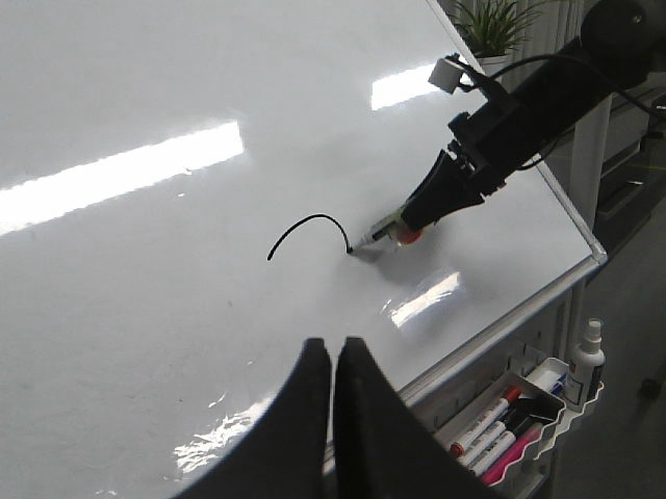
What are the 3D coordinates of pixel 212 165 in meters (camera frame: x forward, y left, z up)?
(0.471, 0.111, 0.058)

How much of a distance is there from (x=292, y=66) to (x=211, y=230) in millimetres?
233

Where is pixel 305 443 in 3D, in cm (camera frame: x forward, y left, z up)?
(7.2, 0.4, -3.0)

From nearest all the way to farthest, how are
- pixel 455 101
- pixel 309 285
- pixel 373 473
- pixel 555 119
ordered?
pixel 373 473 < pixel 555 119 < pixel 309 285 < pixel 455 101

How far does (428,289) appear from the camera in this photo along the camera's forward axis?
52.7 centimetres

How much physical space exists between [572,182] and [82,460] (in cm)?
65.8

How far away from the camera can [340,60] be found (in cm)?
61.6

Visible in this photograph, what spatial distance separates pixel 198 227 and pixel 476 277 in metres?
0.30

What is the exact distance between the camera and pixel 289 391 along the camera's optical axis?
87mm

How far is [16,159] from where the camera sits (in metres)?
0.39

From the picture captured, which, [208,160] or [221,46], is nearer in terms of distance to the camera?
[208,160]

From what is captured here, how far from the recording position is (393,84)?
642 mm

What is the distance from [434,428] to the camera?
61.0cm

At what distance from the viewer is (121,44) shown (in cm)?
48.3

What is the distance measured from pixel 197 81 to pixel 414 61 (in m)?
0.31

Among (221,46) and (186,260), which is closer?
(186,260)

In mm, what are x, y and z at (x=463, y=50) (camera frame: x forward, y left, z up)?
(749, -189, 259)

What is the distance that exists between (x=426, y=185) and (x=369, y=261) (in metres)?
0.10

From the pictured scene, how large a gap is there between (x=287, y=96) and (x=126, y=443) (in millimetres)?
363

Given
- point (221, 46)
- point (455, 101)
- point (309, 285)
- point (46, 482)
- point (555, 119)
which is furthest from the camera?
point (455, 101)

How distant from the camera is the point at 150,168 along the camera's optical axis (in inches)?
17.36

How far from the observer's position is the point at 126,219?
1.354 ft

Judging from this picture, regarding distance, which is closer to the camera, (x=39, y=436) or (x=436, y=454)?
(x=436, y=454)
